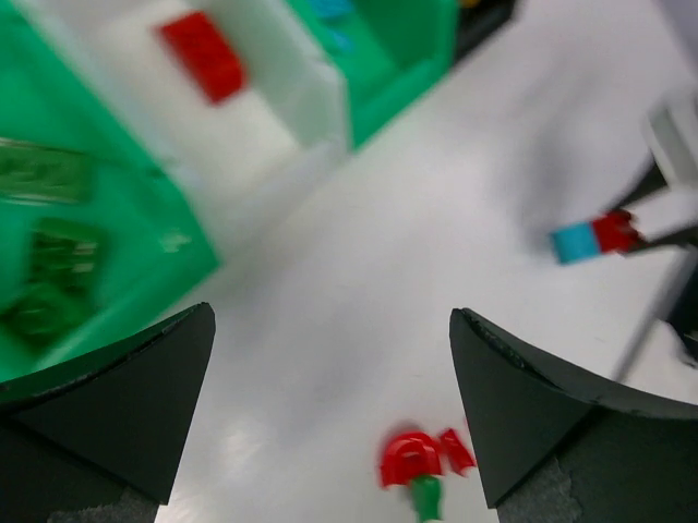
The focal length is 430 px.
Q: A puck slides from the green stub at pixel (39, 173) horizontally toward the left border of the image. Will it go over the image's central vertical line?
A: no
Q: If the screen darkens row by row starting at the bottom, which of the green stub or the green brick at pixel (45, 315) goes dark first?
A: the green brick
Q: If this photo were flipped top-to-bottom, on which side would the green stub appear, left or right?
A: left
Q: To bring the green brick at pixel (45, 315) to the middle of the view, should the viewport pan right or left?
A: left
